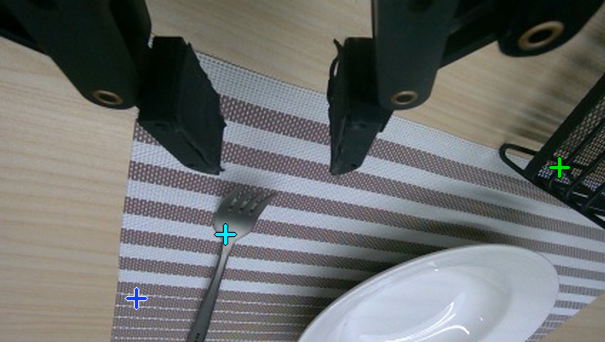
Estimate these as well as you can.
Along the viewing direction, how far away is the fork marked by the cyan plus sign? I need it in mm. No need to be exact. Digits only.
184
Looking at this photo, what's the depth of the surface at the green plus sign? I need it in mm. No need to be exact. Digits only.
150
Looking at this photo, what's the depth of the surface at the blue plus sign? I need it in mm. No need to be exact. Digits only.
204
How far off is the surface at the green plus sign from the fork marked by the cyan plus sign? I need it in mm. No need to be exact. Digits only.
179
